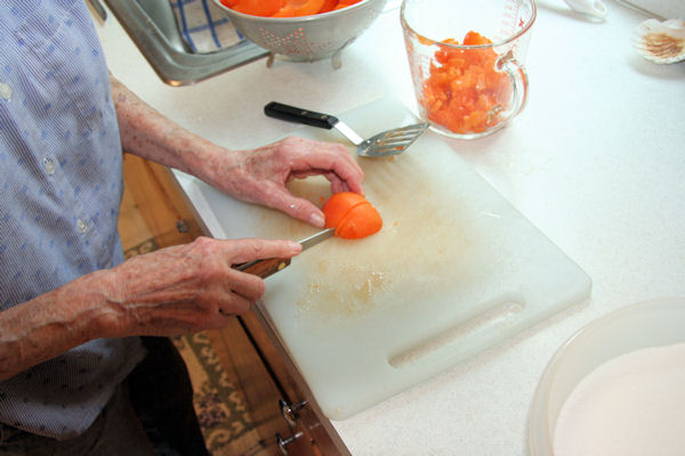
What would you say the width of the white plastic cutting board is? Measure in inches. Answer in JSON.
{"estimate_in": 11.5}
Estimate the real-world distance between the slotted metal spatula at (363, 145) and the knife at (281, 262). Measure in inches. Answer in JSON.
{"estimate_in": 8.2}
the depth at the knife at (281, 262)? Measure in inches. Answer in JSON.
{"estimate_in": 33.2}
